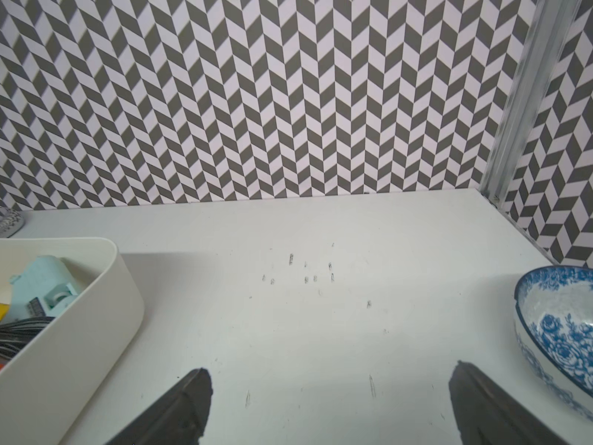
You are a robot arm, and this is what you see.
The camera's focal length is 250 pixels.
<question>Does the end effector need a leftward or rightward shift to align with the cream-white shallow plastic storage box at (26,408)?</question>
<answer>left</answer>
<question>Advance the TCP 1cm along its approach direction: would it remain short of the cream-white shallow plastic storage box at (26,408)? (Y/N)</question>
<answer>Y.</answer>
